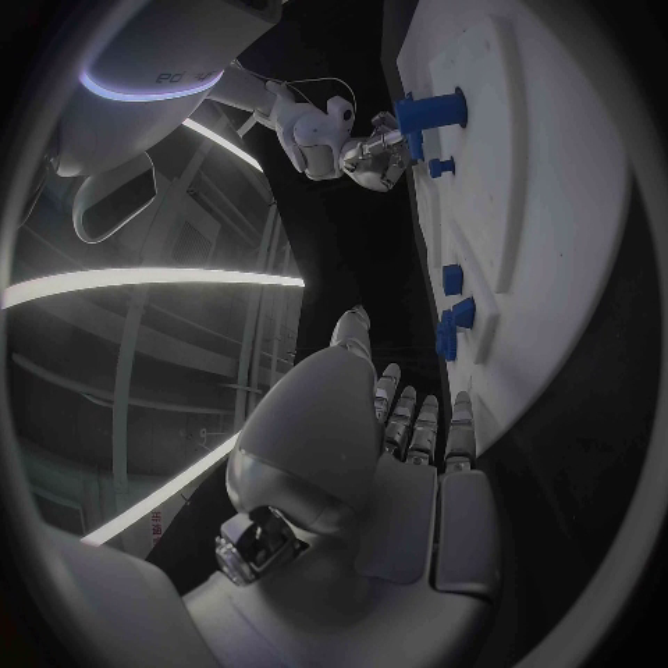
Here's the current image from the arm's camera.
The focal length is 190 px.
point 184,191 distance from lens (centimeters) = 160.8
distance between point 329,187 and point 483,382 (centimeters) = 127.3
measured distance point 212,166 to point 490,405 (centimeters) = 335.6
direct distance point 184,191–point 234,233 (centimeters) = 103.2
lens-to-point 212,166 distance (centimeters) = 196.4
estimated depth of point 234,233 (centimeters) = 260.8
